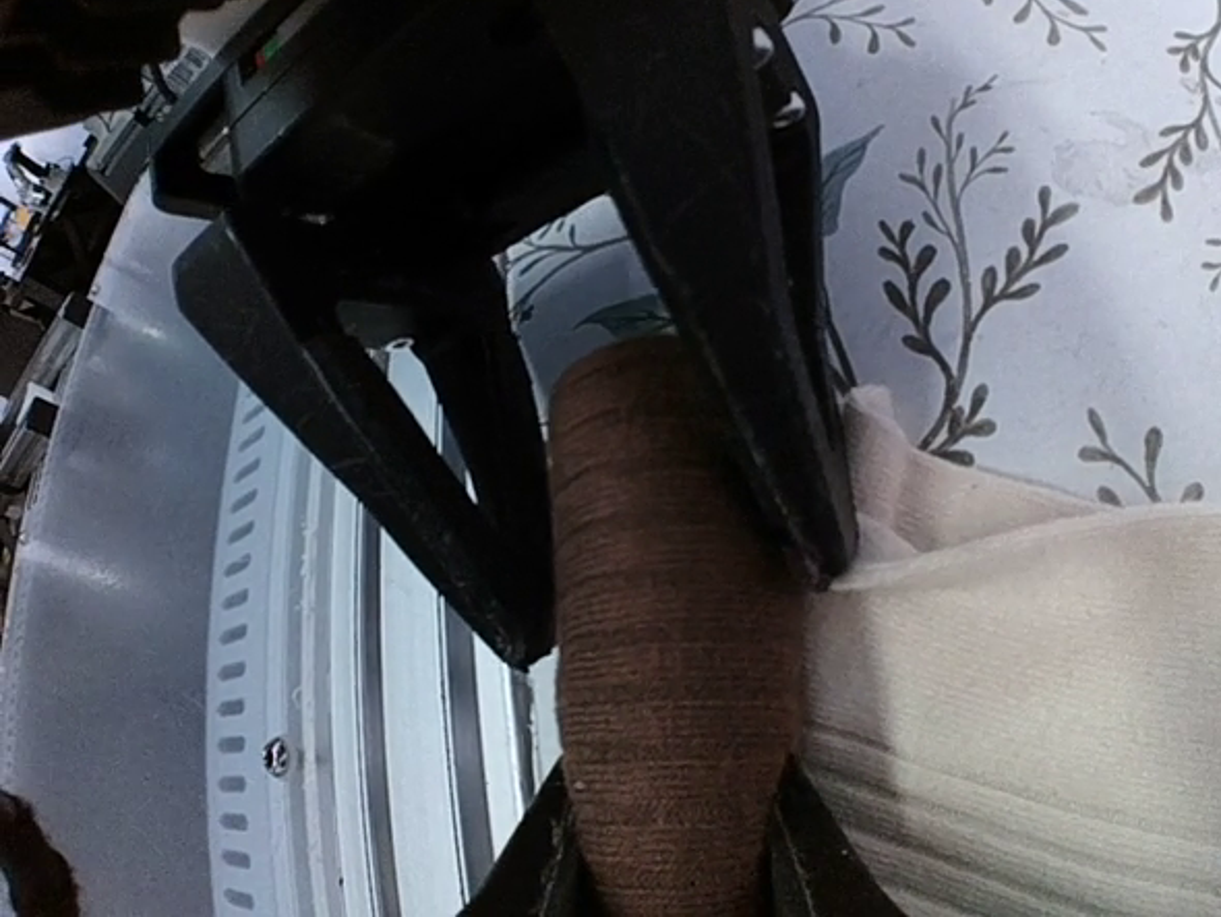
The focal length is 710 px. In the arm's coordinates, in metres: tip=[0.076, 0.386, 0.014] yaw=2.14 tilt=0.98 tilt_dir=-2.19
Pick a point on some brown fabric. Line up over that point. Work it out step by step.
Brown fabric: at (677, 605)
Going straight down, the gripper lands at: (705, 771)
Offset right in the image ≈ 0.015 m, after correcting for the viewing angle (in raw pixels, the point is left of the landing spot)
Offset up in the image ≈ 0.021 m
Image right, in the arm's axes = (cos(yaw), sin(yaw)) = (cos(2.14), sin(2.14)) = (-0.539, 0.842)
Image up, in the arm's axes = (-sin(yaw), cos(yaw)) = (-0.842, -0.539)
Move = offset right × image right + offset up × image up = 0.015 × (-0.539, 0.842) + 0.021 × (-0.842, -0.539) = (-0.026, 0.001) m
New position = tip + move = (0.076, 0.386) + (-0.026, 0.001) = (0.050, 0.387) m
Length of the move = √((-0.026)² + 0.001²) = 0.026 m
Lined up already (within 0.02 m)? 0.026 ≥ 0.02, so no
